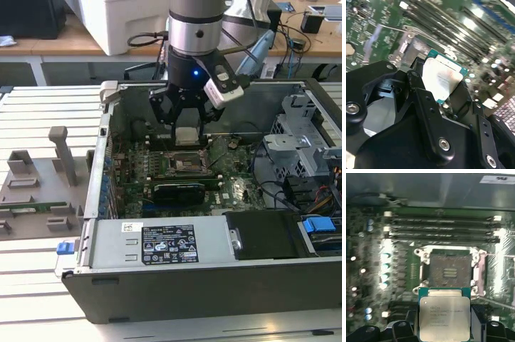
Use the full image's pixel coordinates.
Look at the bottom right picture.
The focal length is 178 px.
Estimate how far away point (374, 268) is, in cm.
25.6
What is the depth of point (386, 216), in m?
0.24
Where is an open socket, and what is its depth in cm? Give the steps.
Pixel: (448, 270)
Edge pixels: (420, 269), (483, 273)
Size in the image = √((483 − 420)² + (273 − 269)²) = 63 px
Actual size ≈ 9.1 cm
Distance = focal length × actual size ÷ size in the image = 178 × 9.1 ÷ 63 = 25.7 cm
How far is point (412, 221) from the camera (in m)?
0.26
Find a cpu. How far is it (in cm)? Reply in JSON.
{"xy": [444, 314], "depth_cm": 15.0}
